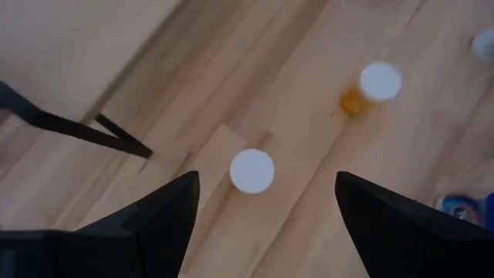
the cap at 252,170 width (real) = 4.5 cm
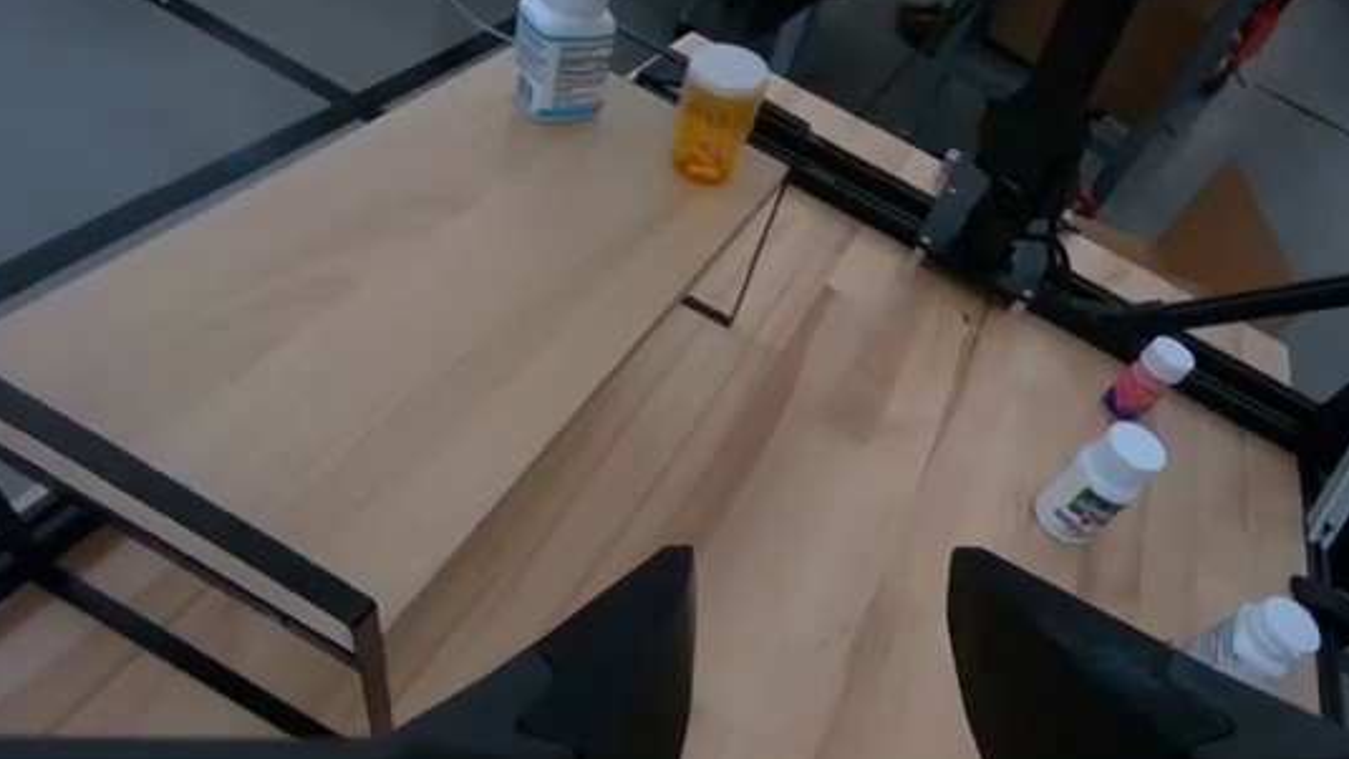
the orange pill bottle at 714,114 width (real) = 4.2 cm
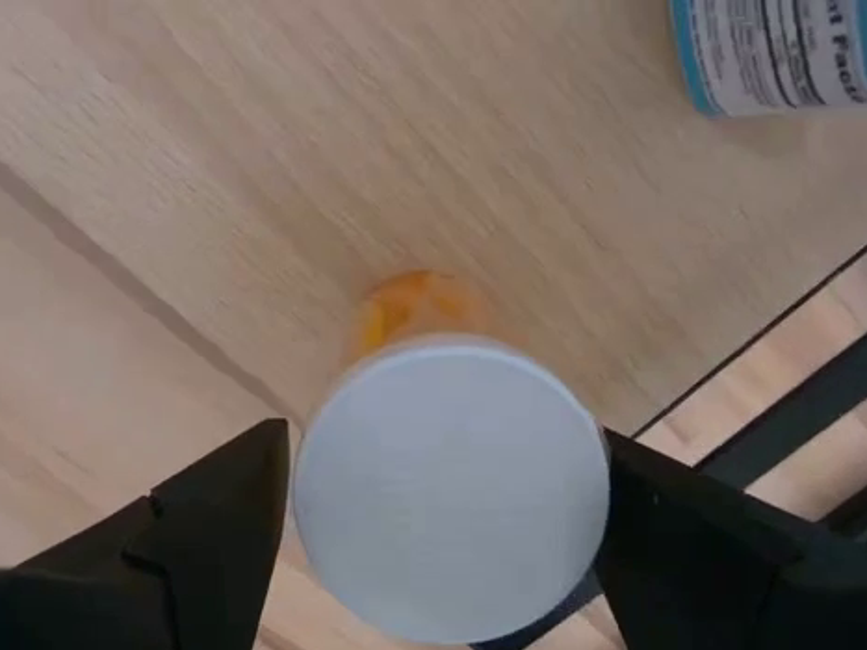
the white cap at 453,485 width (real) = 4.2 cm
